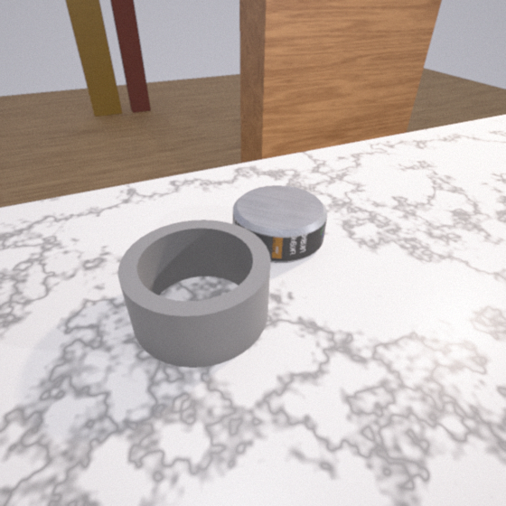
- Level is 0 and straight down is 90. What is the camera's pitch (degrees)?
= 38
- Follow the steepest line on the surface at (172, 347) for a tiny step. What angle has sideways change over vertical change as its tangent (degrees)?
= 0
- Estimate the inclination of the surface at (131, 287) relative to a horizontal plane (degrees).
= 0
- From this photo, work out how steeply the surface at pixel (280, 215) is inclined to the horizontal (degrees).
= 0
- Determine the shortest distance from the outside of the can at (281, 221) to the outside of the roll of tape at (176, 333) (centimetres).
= 2.1
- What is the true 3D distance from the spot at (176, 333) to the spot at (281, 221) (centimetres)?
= 13.5
